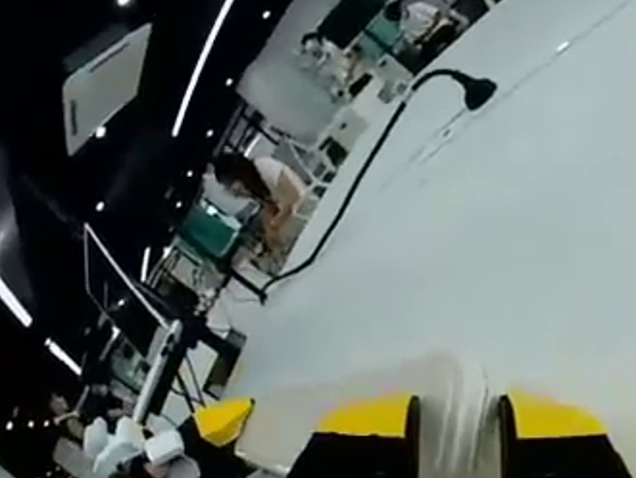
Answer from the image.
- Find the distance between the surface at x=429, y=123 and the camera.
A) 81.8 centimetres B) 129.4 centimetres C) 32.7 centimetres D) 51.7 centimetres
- D
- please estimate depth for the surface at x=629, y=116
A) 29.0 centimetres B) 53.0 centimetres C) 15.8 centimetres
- C
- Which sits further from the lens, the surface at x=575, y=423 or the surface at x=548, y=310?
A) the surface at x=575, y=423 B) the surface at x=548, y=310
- B
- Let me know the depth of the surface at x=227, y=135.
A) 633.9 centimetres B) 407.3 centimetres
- A
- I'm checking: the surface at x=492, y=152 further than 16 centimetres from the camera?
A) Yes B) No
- A
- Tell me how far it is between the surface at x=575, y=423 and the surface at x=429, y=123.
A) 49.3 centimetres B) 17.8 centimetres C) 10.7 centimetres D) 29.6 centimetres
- A
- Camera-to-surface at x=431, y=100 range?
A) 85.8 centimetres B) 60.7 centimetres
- B
